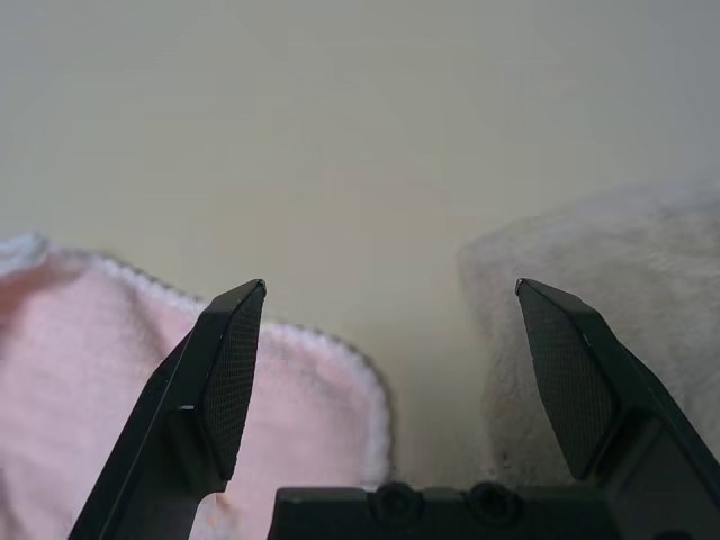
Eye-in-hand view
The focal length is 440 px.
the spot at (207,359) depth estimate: 9 centimeters.
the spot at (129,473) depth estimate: 7 centimeters.
